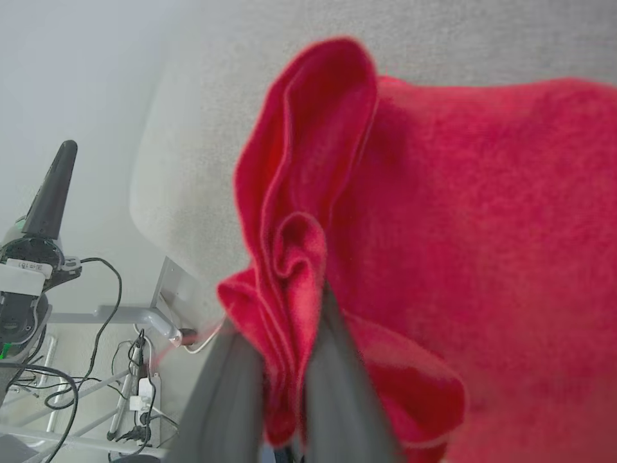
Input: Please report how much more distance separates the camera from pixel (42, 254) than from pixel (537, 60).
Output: Roughly 82 mm.
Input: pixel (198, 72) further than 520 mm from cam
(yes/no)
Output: No
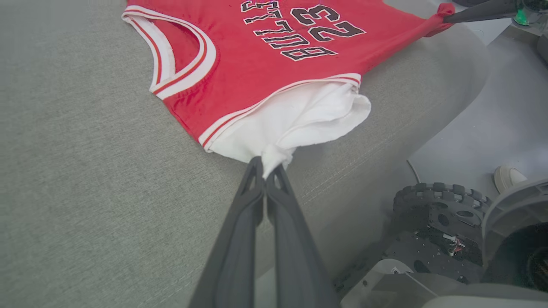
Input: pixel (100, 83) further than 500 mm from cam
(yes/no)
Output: No
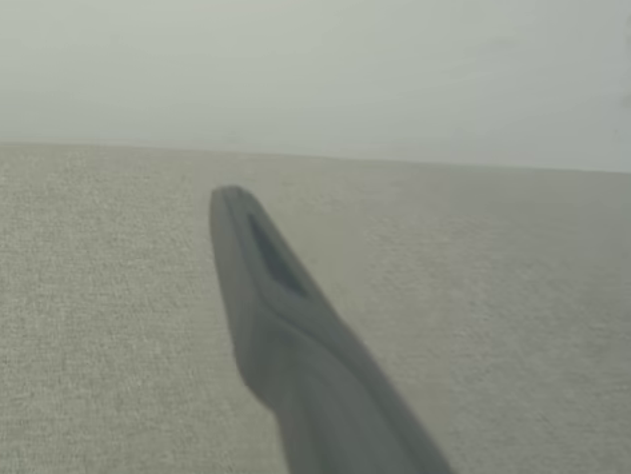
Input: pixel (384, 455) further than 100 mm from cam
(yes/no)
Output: No
